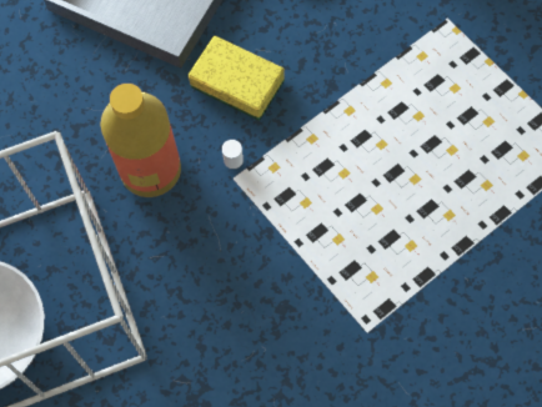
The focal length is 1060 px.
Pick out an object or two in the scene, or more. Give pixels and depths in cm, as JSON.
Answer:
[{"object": "sponge", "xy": [236, 78], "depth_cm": 110.5}]

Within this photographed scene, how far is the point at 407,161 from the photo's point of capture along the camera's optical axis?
1.092m

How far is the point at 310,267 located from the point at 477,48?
1.005 ft

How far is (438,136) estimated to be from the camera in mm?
1101

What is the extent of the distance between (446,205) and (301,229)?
148 mm

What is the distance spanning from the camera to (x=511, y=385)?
100.3cm

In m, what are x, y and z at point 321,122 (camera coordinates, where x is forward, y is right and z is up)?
(1.112, 0.053, 0.084)

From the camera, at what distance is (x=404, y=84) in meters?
1.126

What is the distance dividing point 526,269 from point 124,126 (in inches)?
16.30

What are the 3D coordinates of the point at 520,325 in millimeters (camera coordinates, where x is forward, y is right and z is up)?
(1024, 239, -117)

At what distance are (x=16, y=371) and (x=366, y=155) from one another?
415mm

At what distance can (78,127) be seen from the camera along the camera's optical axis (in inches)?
44.10

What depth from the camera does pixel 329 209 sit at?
107.5 centimetres

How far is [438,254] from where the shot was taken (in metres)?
1.053

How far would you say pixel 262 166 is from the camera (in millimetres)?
1095
